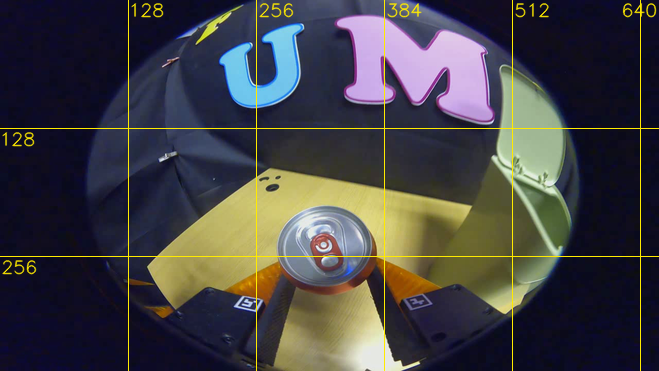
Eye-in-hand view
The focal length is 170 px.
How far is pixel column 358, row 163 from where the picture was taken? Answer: 51.1 cm
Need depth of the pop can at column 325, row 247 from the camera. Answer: 9.0 cm
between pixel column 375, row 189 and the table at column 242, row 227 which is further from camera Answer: pixel column 375, row 189
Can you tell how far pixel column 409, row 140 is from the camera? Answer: 36.8 cm
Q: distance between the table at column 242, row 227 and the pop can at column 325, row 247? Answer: 45.8 cm
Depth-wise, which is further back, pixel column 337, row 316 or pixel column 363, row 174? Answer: pixel column 363, row 174
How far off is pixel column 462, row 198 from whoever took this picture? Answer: 42.2 cm
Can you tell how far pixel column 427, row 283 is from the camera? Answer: 7.7 cm
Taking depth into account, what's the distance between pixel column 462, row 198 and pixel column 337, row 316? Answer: 52.8 cm
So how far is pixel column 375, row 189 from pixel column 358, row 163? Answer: 13.4 cm
